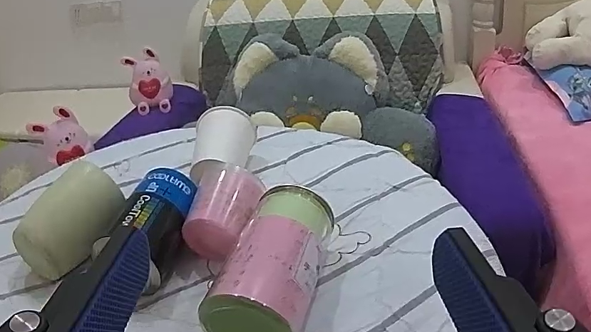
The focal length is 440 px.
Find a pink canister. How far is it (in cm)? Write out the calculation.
Position in the image: (231, 192)
Edge pixels: (195, 252), (241, 168)
Span in pixels = √((241 - 195)² + (252 - 168)²) = 96 px
Actual span ≈ 8.4 cm
Distance = focal length × actual span / span in pixels = 440 × 8.4 / 96 = 38.5 cm
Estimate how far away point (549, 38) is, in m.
0.99
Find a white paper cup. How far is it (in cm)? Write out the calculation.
Position in the image: (227, 134)
Edge pixels: (195, 141), (250, 149)
Span in pixels = √((250 - 195)² + (149 - 141)²) = 56 px
Actual span ≈ 6.0 cm
Distance = focal length × actual span / span in pixels = 440 × 6.0 / 56 = 47.1 cm
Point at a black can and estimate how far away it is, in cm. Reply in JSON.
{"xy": [160, 204], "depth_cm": 35.1}
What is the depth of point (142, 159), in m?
0.53
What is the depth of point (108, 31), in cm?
143.8
